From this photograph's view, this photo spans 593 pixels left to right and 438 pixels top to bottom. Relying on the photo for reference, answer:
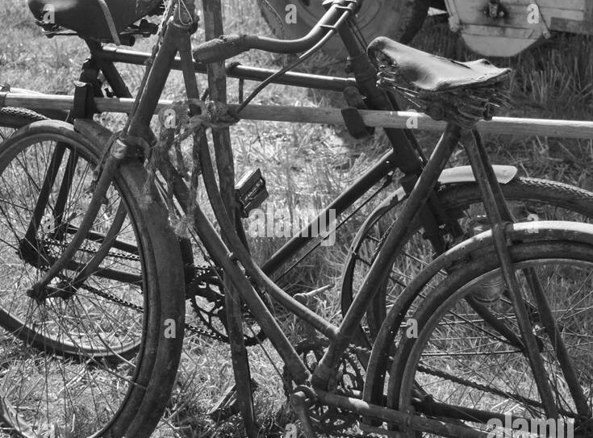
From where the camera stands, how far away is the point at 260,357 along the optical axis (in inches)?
148

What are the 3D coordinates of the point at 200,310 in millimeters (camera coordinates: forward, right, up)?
(3316, -306, -291)

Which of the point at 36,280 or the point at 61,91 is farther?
the point at 61,91

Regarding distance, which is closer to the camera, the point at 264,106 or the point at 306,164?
the point at 264,106

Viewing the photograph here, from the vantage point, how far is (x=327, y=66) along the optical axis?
586cm

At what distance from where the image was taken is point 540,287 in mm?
2753

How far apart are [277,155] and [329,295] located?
1250mm

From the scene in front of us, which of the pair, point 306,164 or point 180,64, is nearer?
point 180,64

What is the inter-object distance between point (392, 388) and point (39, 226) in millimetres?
1348

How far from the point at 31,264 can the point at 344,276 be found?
1.06 metres

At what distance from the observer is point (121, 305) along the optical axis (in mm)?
3483

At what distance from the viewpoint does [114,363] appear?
12.2ft

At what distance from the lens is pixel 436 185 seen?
114 inches

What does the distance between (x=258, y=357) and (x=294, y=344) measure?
0.14 meters

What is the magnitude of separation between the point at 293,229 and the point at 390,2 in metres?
1.77

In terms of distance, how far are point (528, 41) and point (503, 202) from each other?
2.70 meters

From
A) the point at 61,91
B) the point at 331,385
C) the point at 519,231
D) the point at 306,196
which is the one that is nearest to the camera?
the point at 519,231

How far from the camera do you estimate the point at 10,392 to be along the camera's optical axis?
139 inches

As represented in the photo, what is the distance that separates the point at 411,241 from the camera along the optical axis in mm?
4088

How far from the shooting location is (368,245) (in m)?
3.78

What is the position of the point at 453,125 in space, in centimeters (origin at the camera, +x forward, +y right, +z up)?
(253, 38, 23)

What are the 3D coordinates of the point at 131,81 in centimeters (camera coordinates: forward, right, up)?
(568, -89, 74)

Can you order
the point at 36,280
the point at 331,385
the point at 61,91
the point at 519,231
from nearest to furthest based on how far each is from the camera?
the point at 519,231 → the point at 331,385 → the point at 36,280 → the point at 61,91
